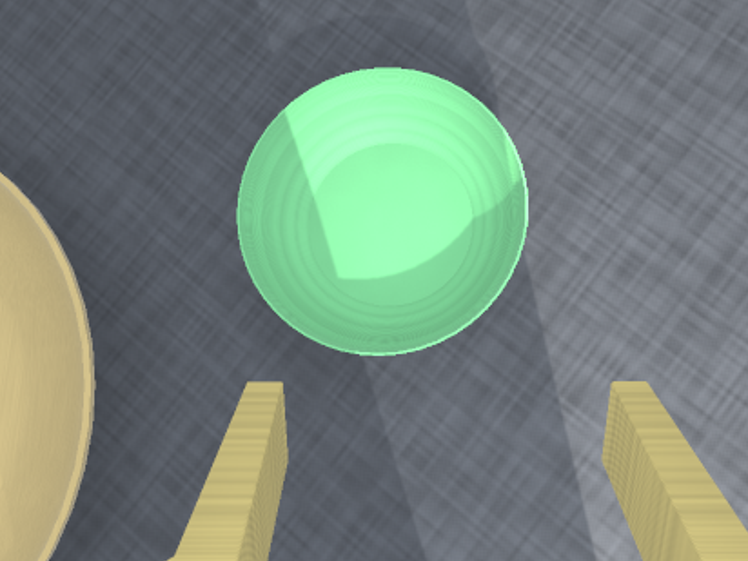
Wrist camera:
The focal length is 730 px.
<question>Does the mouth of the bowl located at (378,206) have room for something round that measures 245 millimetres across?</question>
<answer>no</answer>
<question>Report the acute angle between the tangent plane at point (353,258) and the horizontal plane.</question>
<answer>0°</answer>
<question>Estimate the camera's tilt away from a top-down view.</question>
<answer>11°</answer>
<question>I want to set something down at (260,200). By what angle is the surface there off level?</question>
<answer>63°</answer>
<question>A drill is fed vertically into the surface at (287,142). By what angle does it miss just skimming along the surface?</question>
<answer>28°</answer>
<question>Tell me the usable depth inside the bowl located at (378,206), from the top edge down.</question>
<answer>35 millimetres</answer>
